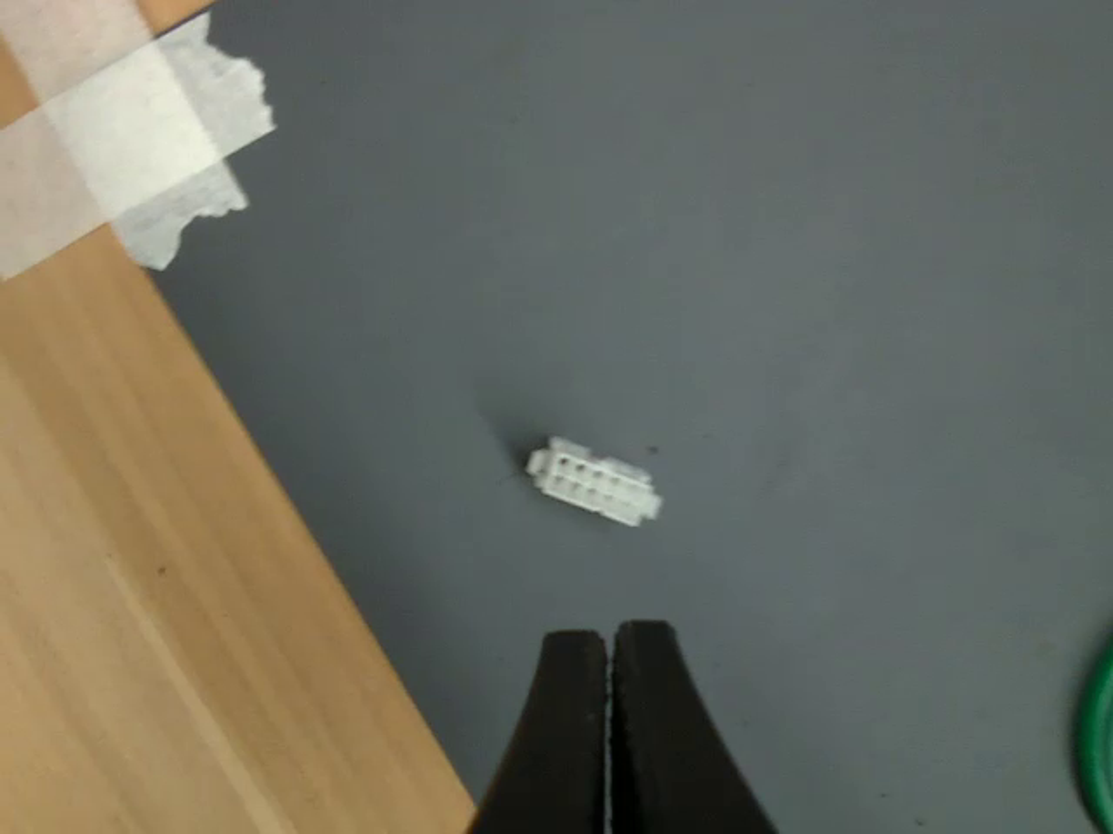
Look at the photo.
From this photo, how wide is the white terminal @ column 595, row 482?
13mm

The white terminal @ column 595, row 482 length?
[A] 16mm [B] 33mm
B

